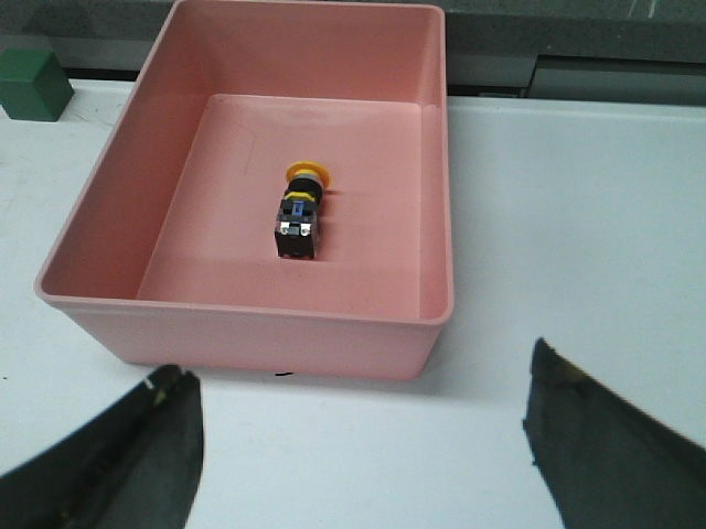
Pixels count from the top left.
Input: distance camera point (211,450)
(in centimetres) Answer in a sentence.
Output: I'd estimate 36 cm.
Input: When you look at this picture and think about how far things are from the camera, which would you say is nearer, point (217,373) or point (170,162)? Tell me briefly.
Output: point (217,373)
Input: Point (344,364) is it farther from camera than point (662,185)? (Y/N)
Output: N
